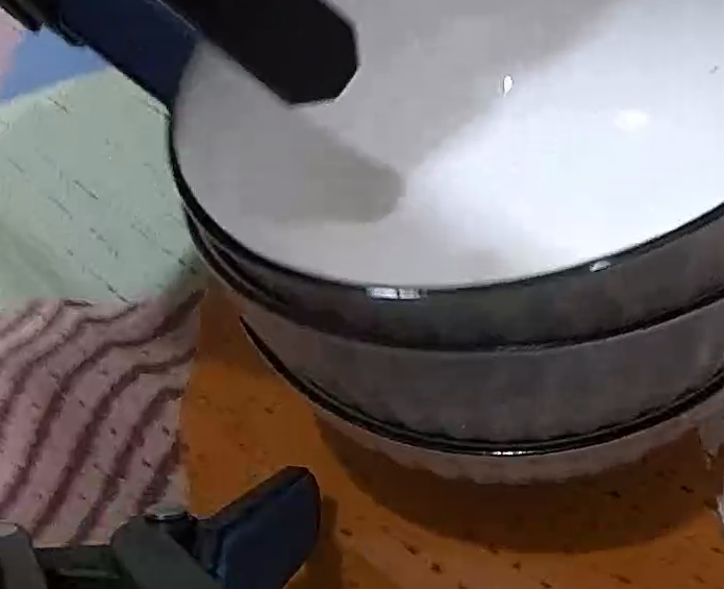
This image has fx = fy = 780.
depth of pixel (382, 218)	5.8 in
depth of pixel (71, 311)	9.3 in
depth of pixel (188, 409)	8.1 in
